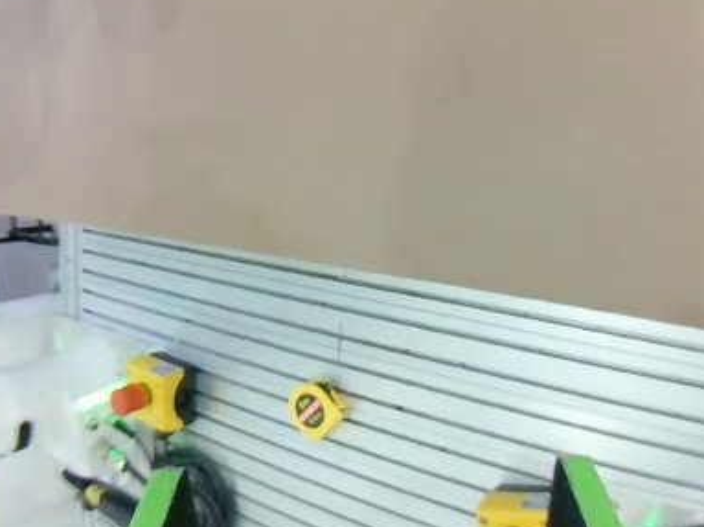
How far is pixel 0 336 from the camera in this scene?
180.7 cm

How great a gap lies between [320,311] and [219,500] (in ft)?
1.007

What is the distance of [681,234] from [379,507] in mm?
462

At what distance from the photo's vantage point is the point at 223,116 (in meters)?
0.566

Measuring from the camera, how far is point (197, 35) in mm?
572

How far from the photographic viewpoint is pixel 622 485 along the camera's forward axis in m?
0.539

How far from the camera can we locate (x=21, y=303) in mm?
2018

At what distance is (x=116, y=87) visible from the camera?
64.3 centimetres

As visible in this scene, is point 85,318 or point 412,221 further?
point 85,318

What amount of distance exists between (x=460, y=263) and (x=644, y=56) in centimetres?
18.8

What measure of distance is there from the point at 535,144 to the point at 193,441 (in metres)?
0.624

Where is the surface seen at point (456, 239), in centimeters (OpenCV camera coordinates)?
(7.3, -1.7, 46.0)

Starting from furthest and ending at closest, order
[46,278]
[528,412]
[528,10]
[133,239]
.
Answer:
[46,278] → [133,239] → [528,412] → [528,10]

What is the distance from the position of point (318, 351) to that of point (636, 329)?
0.336 metres

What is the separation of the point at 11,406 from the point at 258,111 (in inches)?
20.21

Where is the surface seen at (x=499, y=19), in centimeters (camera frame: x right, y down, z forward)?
(9.8, -16.5, 42.2)

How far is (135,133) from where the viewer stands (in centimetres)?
63.4

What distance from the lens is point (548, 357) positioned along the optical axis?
1.874 feet

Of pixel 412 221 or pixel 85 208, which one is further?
pixel 85 208

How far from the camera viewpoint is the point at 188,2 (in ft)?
1.886

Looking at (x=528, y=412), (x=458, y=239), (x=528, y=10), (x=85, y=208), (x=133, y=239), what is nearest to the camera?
(x=528, y=10)

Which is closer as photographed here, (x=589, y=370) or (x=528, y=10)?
(x=528, y=10)

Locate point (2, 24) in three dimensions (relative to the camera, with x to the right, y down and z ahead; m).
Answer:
(-0.465, -0.322, 0.769)
